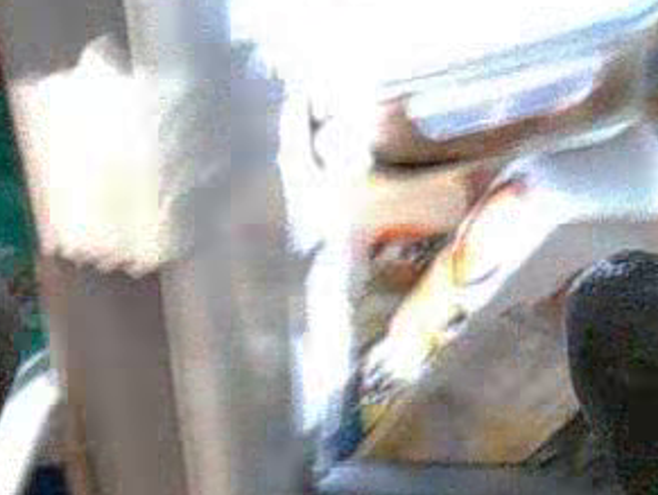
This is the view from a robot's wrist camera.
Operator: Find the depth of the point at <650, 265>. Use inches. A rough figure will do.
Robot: The camera is separated from the point at <650, 265> by 4 inches.
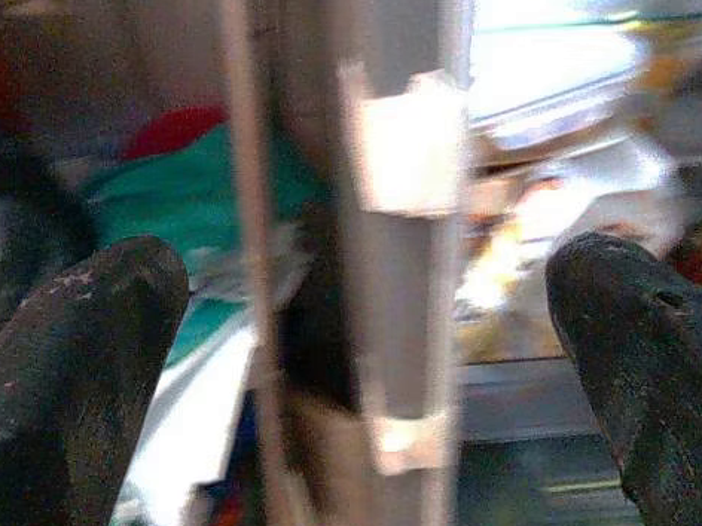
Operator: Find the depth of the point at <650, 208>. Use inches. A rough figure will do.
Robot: The camera is separated from the point at <650, 208> by 14 inches.
